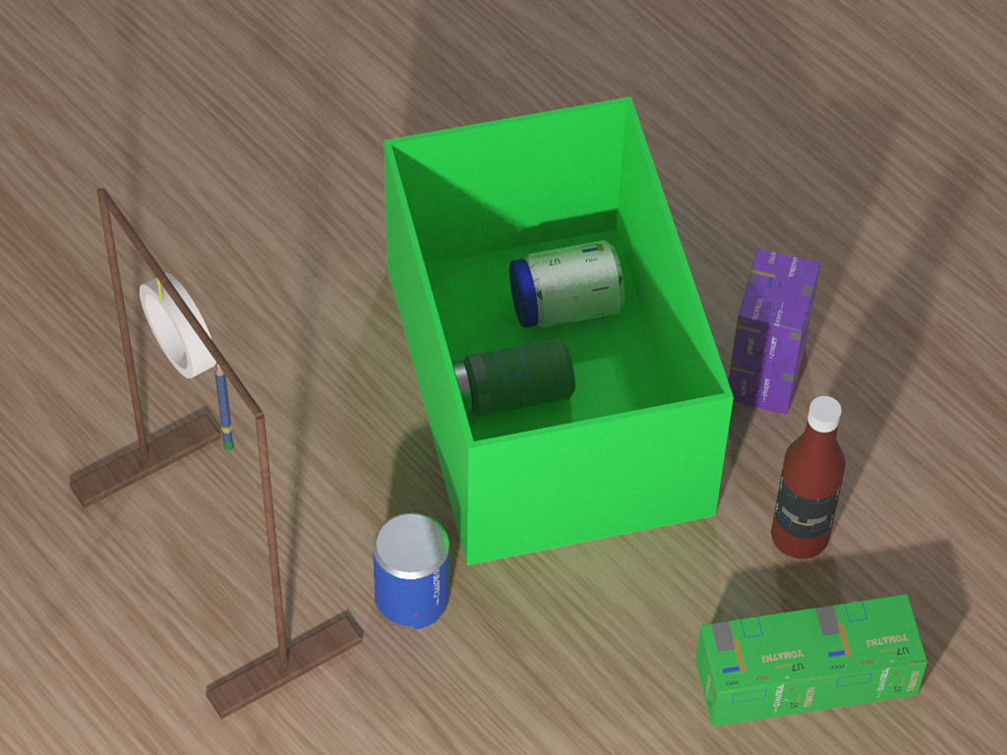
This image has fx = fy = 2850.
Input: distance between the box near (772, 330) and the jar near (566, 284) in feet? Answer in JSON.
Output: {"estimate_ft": 0.8}
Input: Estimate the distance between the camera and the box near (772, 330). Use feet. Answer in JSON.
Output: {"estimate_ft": 9.4}
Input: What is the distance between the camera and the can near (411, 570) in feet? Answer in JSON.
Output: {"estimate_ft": 9.0}
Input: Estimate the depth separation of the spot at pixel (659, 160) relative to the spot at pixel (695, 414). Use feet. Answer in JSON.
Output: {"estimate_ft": 1.4}
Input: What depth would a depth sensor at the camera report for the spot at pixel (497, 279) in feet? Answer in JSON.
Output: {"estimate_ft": 10.1}
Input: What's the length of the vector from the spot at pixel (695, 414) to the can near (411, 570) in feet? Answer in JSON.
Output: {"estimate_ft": 1.0}
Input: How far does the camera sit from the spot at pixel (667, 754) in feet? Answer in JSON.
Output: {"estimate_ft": 9.1}
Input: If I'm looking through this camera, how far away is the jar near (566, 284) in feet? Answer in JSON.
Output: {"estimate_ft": 9.8}
